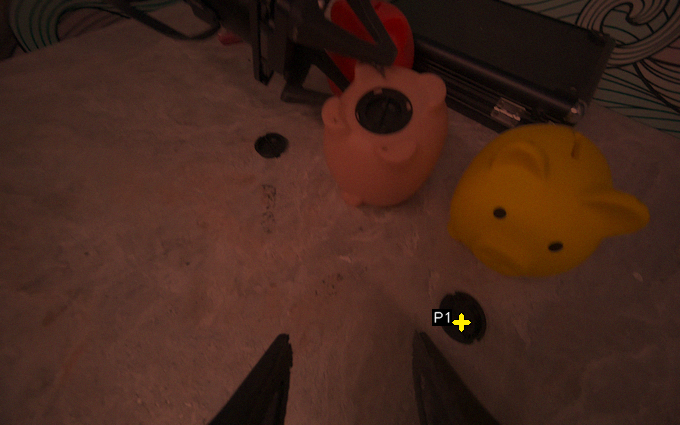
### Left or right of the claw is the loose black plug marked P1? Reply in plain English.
To reach the loose black plug marked P1, the hand has to go right.

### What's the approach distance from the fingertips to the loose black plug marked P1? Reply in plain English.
Only counting the approach direction, the loose black plug marked P1 is forward of the fingertip plane by 0.073 m.

